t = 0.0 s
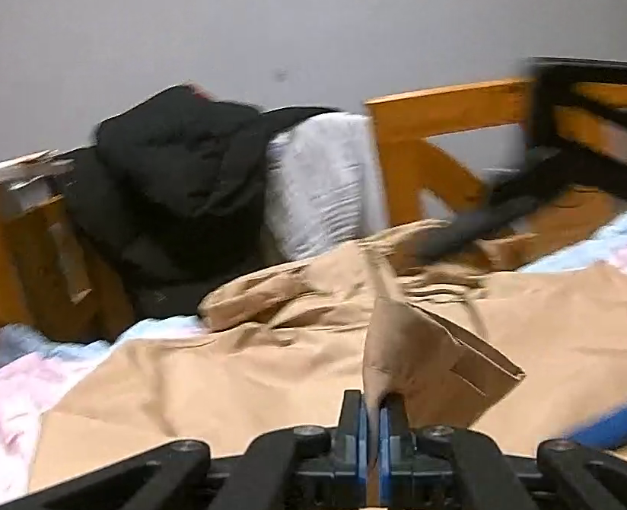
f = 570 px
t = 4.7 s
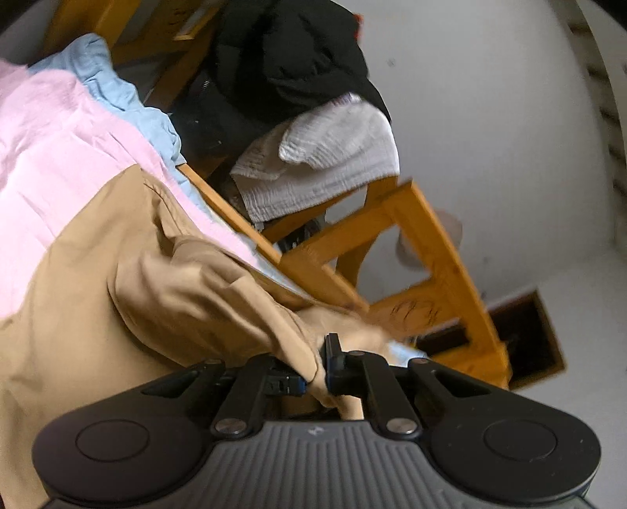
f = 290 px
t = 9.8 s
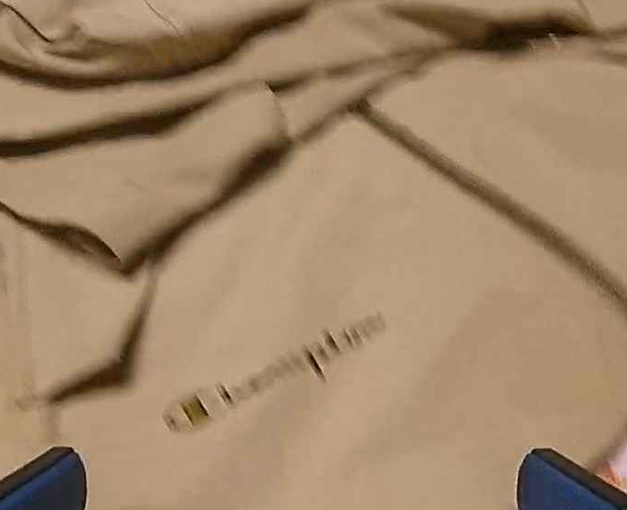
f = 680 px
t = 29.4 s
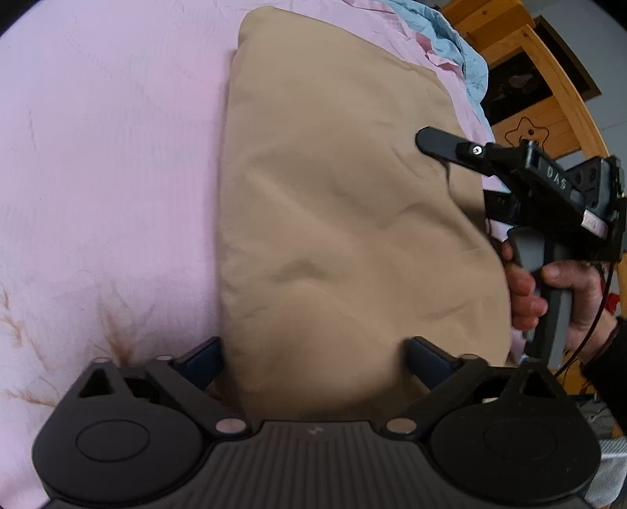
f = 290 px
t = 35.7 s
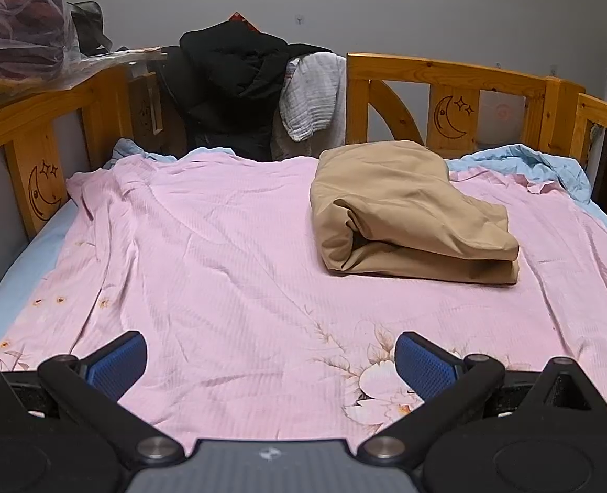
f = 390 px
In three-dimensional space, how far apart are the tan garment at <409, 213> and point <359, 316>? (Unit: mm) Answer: 145
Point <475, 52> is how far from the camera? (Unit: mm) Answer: 2088
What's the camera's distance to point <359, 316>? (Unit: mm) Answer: 405
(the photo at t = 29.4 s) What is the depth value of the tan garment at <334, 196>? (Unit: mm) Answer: 150
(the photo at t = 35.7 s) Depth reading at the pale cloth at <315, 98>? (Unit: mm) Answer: 1121
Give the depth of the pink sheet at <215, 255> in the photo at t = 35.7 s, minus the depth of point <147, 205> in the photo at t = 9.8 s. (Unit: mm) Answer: 218
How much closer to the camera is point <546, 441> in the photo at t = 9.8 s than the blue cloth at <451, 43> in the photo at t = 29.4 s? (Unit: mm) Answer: 217
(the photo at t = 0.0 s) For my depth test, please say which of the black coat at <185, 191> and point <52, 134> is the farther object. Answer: point <52, 134>
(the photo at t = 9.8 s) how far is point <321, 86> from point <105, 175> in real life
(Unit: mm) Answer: 106
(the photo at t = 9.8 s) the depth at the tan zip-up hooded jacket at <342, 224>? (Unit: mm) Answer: 255
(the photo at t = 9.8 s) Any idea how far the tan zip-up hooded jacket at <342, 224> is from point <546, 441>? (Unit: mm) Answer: 112
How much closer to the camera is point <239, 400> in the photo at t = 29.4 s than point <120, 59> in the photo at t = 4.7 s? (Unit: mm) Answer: 236
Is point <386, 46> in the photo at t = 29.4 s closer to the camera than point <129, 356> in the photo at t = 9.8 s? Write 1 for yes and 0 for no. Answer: 0
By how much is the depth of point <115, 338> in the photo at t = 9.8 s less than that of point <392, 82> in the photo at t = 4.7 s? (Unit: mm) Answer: 1272
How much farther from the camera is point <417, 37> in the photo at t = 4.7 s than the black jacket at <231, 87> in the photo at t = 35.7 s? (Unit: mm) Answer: 315
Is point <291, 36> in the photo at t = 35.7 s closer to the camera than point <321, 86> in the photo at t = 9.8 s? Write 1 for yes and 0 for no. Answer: 0
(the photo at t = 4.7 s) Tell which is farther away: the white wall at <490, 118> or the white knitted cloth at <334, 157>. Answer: white wall
